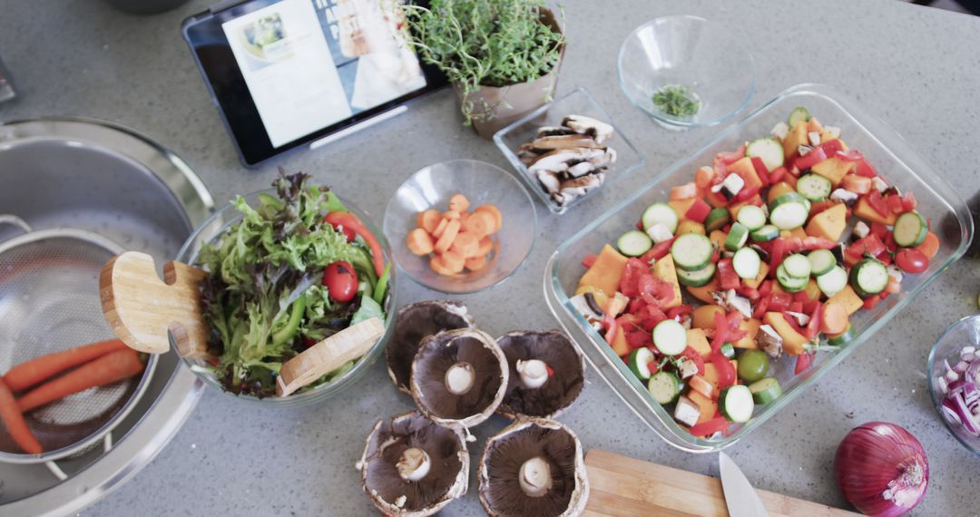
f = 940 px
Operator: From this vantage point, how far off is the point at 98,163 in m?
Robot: 0.910
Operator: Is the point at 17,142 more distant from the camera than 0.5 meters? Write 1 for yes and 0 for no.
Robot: 1
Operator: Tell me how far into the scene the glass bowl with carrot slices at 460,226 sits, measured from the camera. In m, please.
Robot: 0.865
